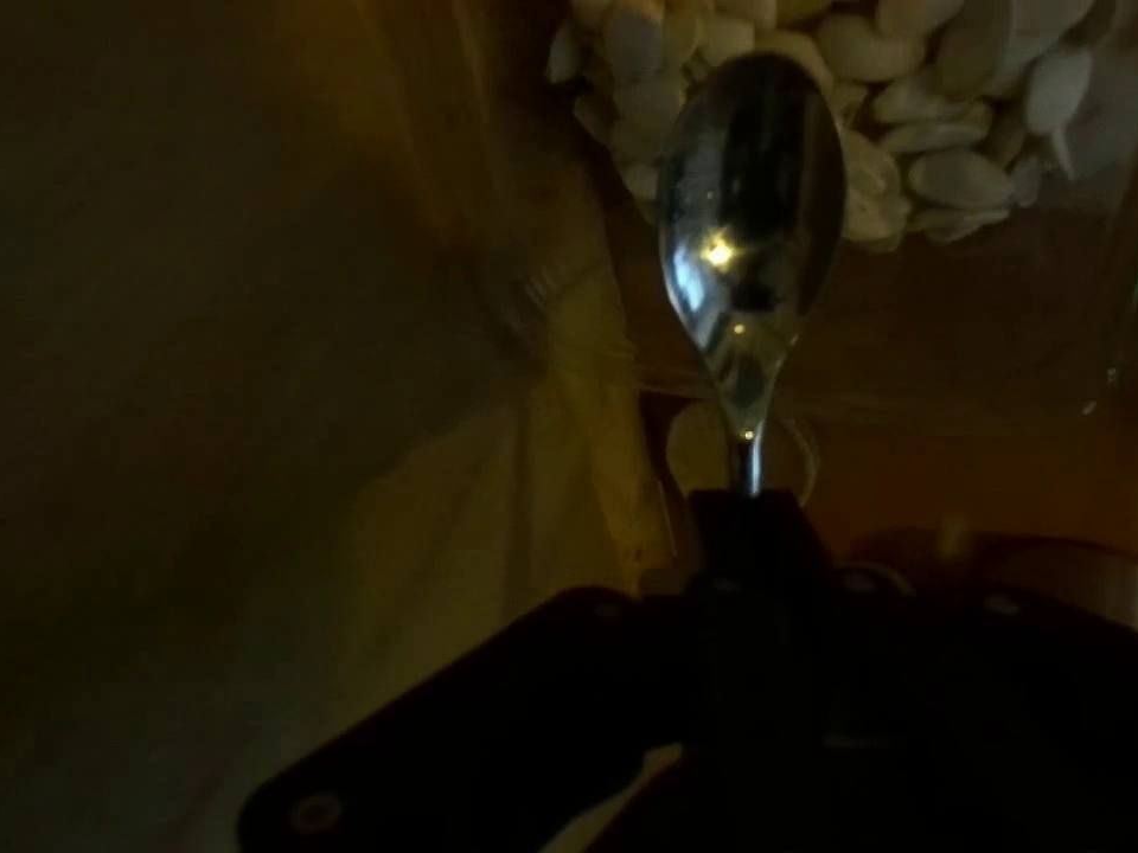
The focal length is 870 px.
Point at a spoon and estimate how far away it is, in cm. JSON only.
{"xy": [756, 191], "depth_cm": 14.7}
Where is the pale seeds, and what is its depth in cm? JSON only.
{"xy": [952, 108], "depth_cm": 16.9}
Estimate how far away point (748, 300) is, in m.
0.154
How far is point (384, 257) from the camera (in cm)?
18.0
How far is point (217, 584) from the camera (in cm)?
15.4
